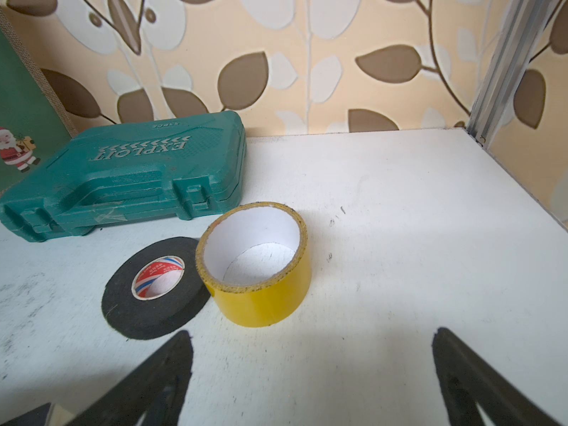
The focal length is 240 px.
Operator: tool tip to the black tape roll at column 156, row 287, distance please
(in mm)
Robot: 178
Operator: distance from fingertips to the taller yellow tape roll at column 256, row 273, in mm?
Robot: 143
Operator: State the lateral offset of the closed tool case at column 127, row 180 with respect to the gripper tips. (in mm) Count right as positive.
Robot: -220
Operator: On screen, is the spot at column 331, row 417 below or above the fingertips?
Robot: below
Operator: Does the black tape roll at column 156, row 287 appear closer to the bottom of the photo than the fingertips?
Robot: no
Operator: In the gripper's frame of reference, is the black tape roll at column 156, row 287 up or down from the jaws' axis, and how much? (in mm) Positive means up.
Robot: -64
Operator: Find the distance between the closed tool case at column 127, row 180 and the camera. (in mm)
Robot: 288
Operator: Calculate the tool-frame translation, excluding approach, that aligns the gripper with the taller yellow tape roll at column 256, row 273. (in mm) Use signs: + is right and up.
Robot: [-50, -67]
